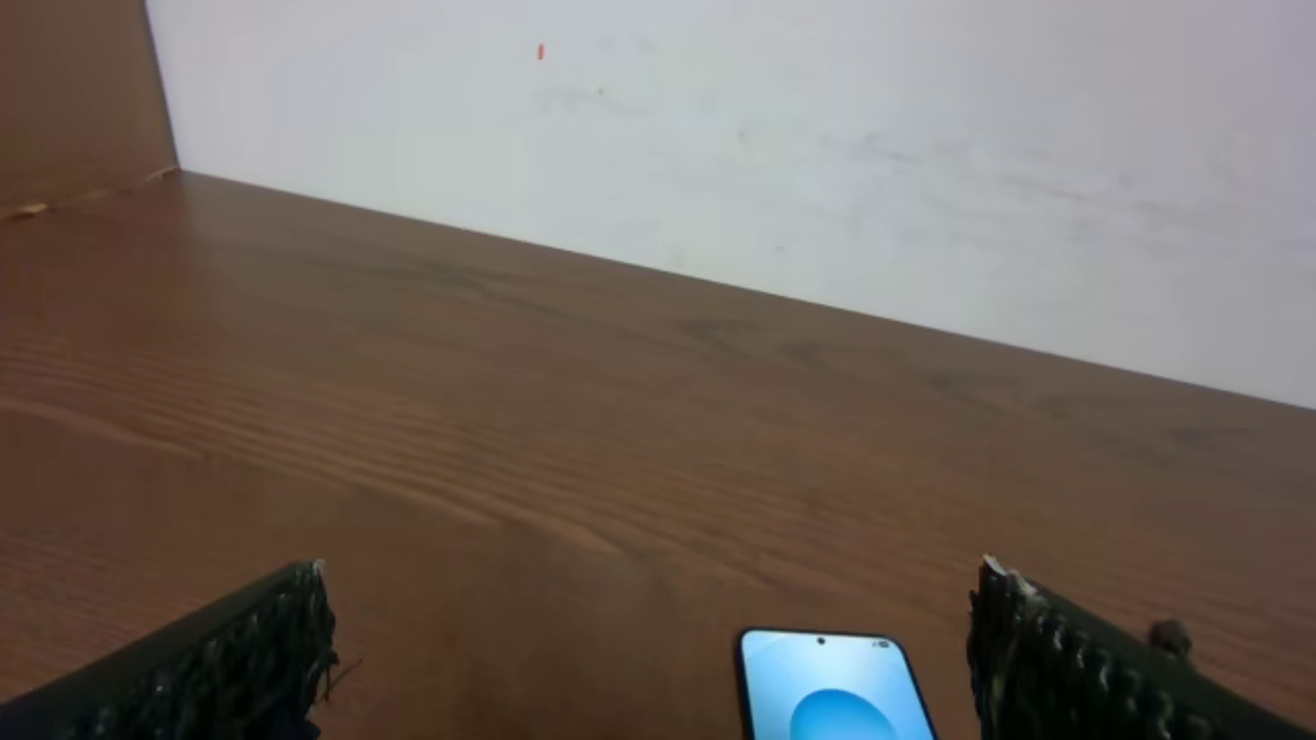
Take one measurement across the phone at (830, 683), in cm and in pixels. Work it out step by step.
Physical size ≈ 7.6 cm
Endpoints: (741, 683), (916, 683)
Size in pixels = 916 − 741 = 175 px
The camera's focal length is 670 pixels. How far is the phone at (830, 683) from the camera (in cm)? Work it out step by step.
Distance from the camera = focal length × physical size ÷ size in pixels = 670 × 7.6 ÷ 175 = 29.1 cm
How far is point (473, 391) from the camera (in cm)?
41.0
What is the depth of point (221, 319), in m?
0.43
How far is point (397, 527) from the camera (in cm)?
31.1
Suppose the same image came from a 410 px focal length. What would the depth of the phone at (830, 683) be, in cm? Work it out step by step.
Distance from the camera = focal length × physical size ÷ size in pixels = 410 × 7.6 ÷ 175 = 17.8 cm
